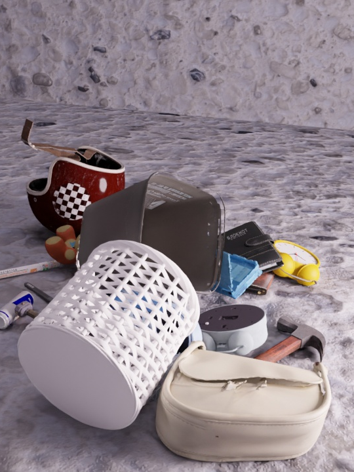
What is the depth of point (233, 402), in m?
0.741
